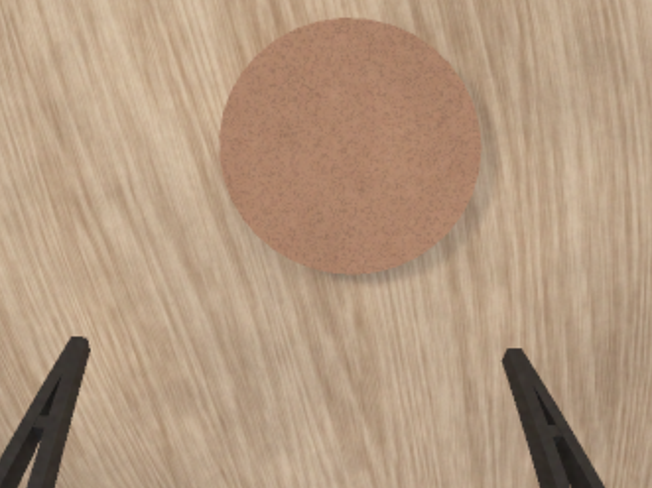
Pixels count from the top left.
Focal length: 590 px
### What's the distance to the surface at <119, 103> from the camera position in cm? Number only.
19.1

### Give an estimate of the distance between the coaster near <349, 146> and the surface at <391, 101>. Measure in cm. Number only.
2.0

### Could you estimate how far the coaster near <349, 146> is from the camera in cm? Number only.
18.8

### For this image, determine the depth of the surface at <450, 150>. Measure in cm. Number only.
18.7

### Which one is less deep in the scene, the surface at <127, 201> or the surface at <515, 6>?
surface at <515, 6>

### The surface at <391, 101> is less than 8.7cm from camera, true?
No

### What is the distance between the camera and the surface at <335, 83> in cm? Number only.
18.2

### Is the surface at <296, 185> less than 11cm out from the lens?
No

